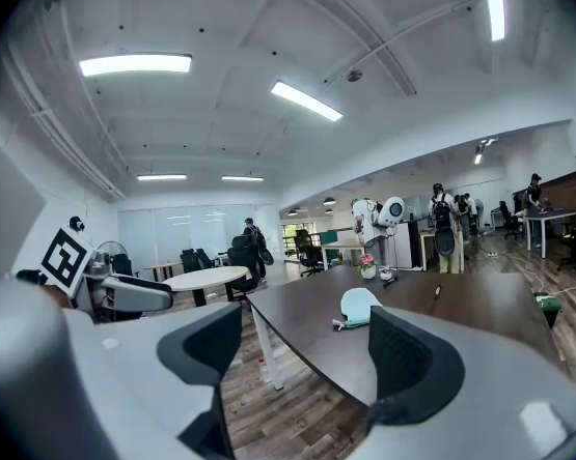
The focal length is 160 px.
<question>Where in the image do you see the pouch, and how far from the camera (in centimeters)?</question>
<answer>[356, 307], 49 centimetres</answer>
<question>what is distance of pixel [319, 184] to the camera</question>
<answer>about 412 centimetres</answer>
